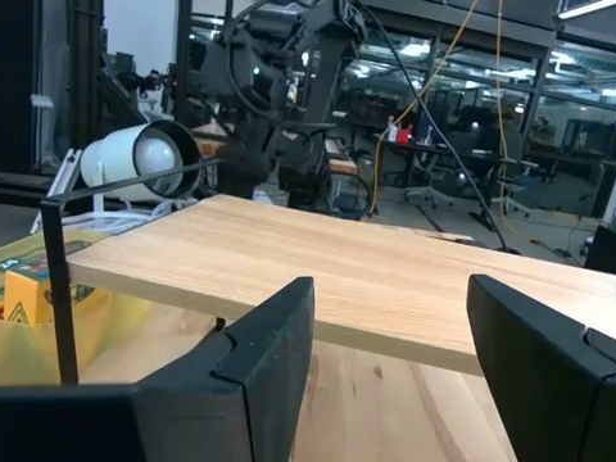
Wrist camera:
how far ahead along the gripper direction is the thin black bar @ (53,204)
114 mm.
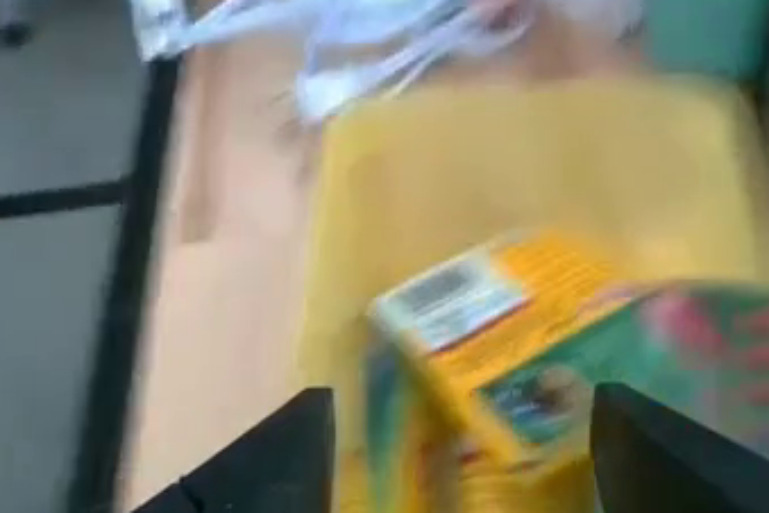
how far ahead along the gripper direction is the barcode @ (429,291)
139 mm.
